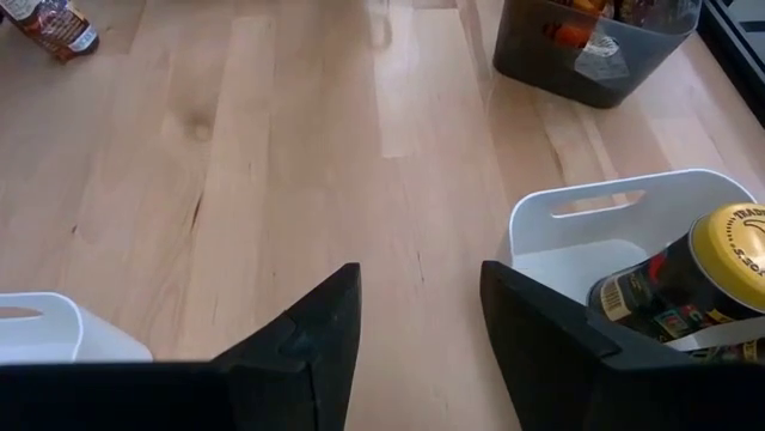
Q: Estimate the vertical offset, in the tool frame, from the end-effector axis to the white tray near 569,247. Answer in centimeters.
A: down: 6.3 cm
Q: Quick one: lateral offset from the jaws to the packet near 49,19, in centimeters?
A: left: 31.2 cm
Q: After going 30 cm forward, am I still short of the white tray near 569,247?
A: no
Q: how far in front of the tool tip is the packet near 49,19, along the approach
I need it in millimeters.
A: 291 mm
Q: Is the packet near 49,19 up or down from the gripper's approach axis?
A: up
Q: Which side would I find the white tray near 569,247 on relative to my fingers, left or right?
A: right
